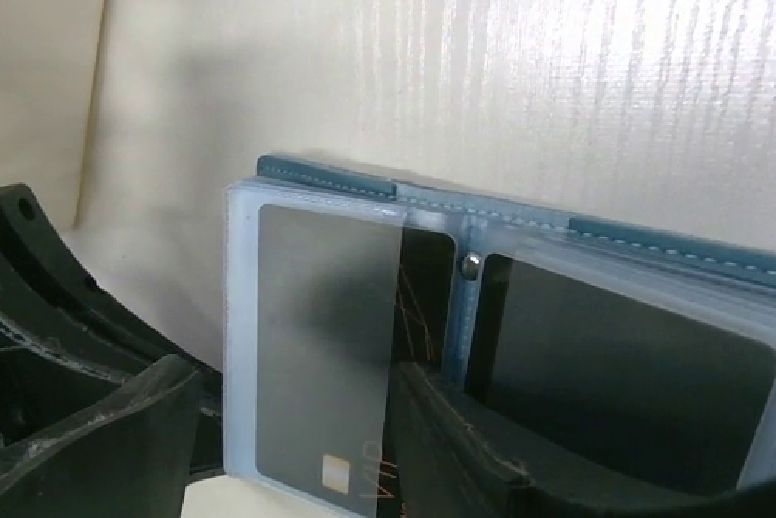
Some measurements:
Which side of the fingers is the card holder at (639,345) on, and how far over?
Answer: 0.06 m to the right
